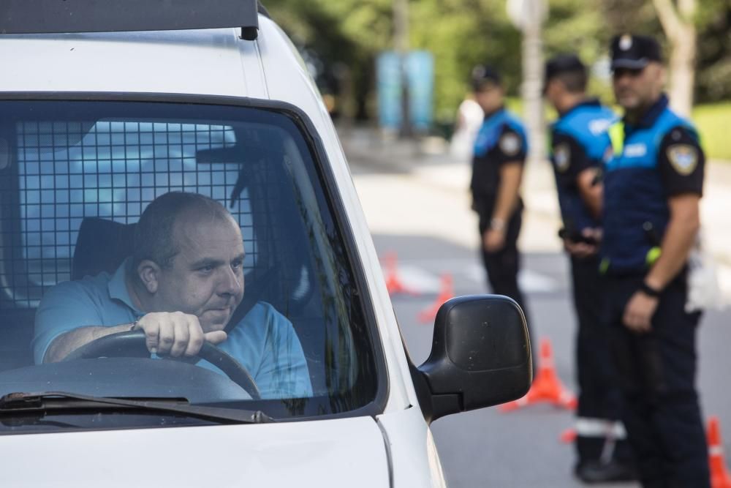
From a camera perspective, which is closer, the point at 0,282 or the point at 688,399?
the point at 0,282

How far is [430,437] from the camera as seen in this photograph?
17.1 feet

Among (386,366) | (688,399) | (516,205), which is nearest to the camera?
(386,366)

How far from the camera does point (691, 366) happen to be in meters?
9.82

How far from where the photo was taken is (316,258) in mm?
5439

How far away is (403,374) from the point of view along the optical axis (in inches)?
204

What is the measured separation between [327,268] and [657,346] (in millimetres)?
4581

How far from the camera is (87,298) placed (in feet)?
17.6

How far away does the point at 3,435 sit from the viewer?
463 cm

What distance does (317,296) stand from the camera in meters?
5.39

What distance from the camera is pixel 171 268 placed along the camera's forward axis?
5428 mm

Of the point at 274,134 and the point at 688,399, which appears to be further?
the point at 688,399

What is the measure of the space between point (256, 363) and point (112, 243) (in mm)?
438

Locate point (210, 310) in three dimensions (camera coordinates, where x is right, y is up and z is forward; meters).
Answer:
(-0.34, -0.14, 5.39)

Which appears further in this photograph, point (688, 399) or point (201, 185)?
point (688, 399)

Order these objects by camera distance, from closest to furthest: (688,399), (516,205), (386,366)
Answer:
(386,366), (688,399), (516,205)

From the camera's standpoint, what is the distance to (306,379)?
17.0 ft

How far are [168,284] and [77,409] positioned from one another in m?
0.68

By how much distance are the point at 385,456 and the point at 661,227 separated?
536 centimetres

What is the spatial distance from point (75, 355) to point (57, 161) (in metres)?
0.49

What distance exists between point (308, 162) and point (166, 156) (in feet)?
1.05

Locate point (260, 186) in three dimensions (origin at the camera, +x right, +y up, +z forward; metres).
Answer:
(-0.24, 0.13, 5.56)

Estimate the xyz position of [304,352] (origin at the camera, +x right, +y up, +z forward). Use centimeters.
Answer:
(-13, -23, 528)
